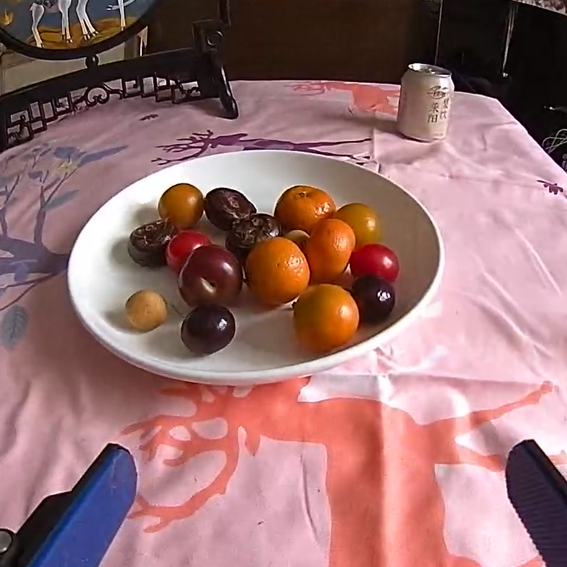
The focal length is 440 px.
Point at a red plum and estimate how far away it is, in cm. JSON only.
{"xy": [210, 273], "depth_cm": 25.2}
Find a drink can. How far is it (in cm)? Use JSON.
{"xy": [426, 103], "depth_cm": 46.7}
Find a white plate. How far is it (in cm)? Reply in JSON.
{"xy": [101, 283], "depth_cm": 27.0}
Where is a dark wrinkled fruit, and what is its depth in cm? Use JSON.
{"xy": [152, 243], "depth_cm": 29.0}
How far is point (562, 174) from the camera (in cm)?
44.0
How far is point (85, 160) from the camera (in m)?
0.441
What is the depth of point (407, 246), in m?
0.306
